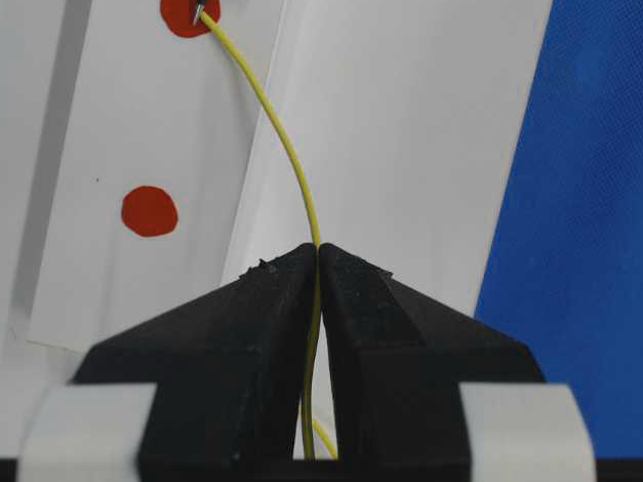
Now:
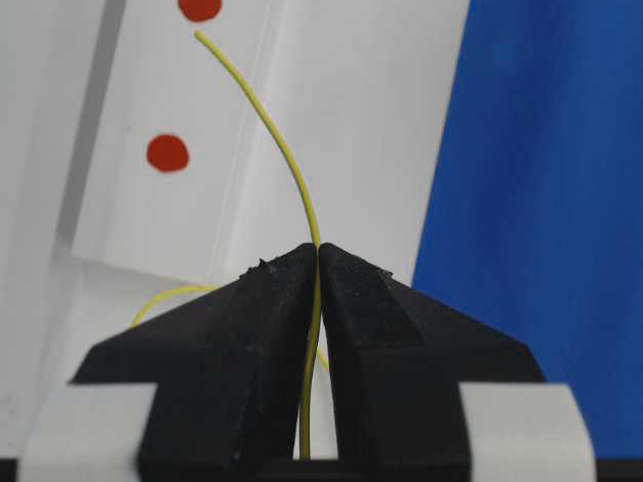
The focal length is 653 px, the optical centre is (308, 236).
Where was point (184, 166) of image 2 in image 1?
[171, 229]
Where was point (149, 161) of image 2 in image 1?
[125, 222]
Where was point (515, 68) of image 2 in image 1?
[603, 89]
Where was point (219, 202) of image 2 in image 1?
[217, 273]
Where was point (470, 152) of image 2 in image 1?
[538, 197]
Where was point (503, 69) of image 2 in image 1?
[587, 90]
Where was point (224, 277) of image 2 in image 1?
hidden
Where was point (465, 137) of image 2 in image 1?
[533, 179]
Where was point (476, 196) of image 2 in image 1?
[543, 253]
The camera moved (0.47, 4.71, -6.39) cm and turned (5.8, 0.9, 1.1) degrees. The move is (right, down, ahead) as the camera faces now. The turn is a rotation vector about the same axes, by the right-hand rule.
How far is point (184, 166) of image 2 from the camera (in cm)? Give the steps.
Match in image 1: (171, 229)
Lens distortion: small
With the camera's turn undone = (171, 229) rotated by (-5.8, -0.9, -1.1) degrees = (160, 298)
Parallax in y = 298 - 166 = 132 px
Pixels from centre = 298 - 236 = 62 px
Depth = (focal length * move down - pixels from centre * move ahead) / parallax = (653 * 4.71 - 62 * (-6.39)) / 132 = (3075.63 - (-396.18)) / 132 = 3471.81 / 132 = 26.3 cm
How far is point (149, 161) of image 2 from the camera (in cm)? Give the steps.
Match in image 1: (125, 222)
Lens distortion: small
With the camera's turn undone = (125, 222) rotated by (-5.8, -0.9, -1.1) degrees = (114, 292)
Parallax in y = 292 - 161 = 131 px
Pixels from centre = 292 - 236 = 56 px
Depth = (focal length * move down - pixels from centre * move ahead) / parallax = (653 * 4.71 - 56 * (-6.39)) / 131 = (3075.63 - (-357.84)) / 131 = 3433.47 / 131 = 26.2 cm
